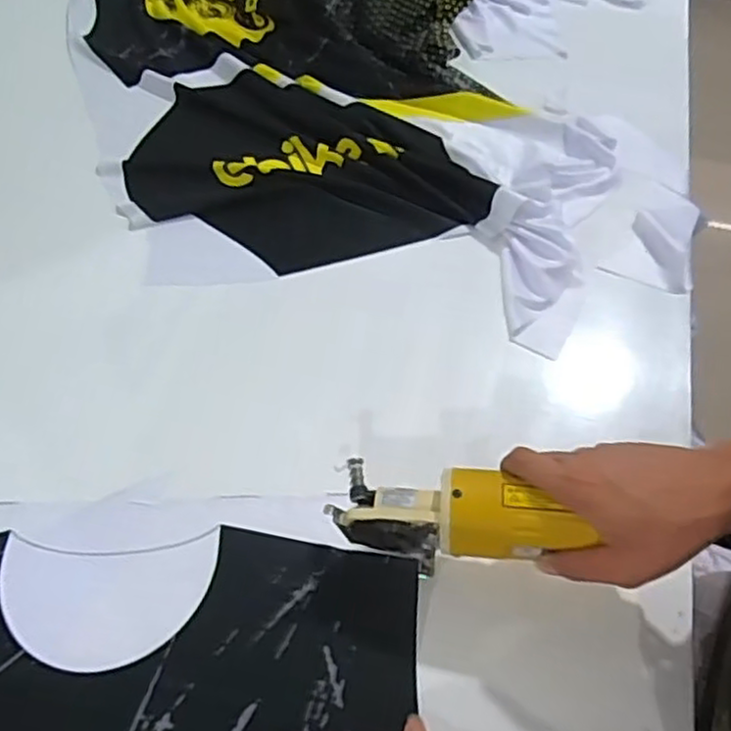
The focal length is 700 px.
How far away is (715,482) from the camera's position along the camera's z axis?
1.425 ft

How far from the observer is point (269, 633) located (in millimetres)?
534

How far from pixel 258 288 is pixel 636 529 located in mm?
427

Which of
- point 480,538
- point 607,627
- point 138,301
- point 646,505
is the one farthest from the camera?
point 138,301

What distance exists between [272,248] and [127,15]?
0.570 m

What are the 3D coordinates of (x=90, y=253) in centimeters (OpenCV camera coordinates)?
(-30.8, -12.6, 76.2)

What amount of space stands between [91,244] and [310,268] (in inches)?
10.00

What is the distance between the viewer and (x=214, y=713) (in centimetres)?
50.5

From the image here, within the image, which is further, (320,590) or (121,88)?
(121,88)

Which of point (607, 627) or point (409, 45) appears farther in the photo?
point (409, 45)

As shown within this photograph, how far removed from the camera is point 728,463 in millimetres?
439

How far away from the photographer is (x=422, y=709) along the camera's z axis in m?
0.506

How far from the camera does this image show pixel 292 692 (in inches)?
20.20

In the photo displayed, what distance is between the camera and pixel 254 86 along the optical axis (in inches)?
35.80

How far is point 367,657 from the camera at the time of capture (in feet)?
1.719

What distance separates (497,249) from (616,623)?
0.378 metres

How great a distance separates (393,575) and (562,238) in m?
0.392

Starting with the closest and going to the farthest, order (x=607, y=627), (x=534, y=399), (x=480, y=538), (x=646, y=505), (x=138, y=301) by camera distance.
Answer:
(x=646, y=505) → (x=480, y=538) → (x=607, y=627) → (x=534, y=399) → (x=138, y=301)

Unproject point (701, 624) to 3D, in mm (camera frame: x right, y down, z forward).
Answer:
(285, 218, 625)

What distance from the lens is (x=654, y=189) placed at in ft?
2.622

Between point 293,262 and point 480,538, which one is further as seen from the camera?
point 293,262

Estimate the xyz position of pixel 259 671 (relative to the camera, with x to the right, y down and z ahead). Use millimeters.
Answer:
(-77, 218, 520)

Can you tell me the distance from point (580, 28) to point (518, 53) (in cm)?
12.1
